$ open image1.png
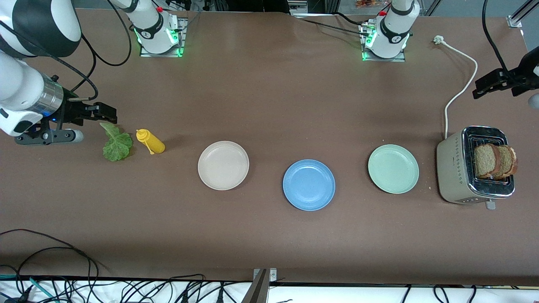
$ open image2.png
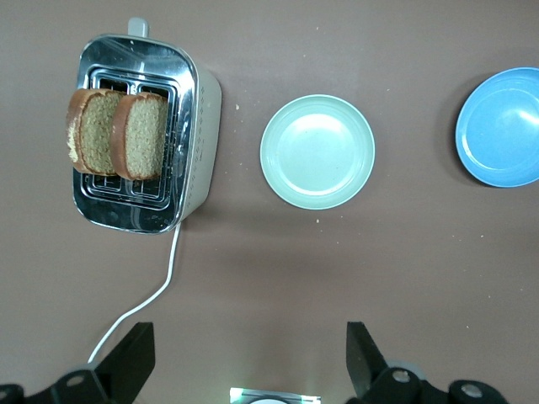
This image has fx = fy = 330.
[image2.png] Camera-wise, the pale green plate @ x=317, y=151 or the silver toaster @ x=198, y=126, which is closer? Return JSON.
{"answer": "silver toaster"}
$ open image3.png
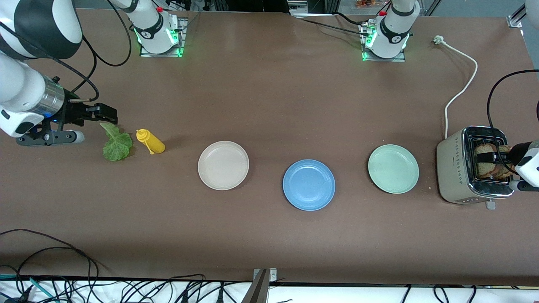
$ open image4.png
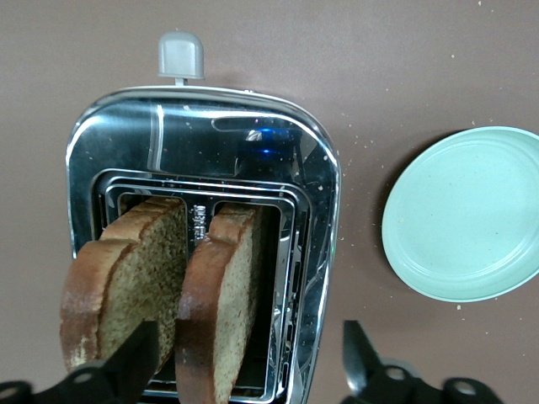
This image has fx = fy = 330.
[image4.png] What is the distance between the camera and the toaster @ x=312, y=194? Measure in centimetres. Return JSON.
{"answer_cm": 17.2}
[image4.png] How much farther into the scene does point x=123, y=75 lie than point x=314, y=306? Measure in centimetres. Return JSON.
{"answer_cm": 12.9}
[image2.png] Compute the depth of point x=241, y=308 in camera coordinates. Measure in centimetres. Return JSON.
{"answer_cm": 66.2}
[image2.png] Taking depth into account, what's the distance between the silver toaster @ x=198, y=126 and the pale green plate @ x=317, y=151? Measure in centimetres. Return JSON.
{"answer_cm": 23.4}
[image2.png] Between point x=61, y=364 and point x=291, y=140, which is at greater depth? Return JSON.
{"answer": "point x=61, y=364"}
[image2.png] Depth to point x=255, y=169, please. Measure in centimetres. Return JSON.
{"answer_cm": 60.1}
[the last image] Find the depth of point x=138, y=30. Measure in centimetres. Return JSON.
{"answer_cm": 31.3}
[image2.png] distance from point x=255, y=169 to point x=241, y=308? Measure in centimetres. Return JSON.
{"answer_cm": 28.3}
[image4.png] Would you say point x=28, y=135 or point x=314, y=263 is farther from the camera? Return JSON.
{"answer": "point x=28, y=135"}
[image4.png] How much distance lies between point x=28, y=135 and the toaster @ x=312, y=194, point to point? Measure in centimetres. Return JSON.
{"answer_cm": 33.8}
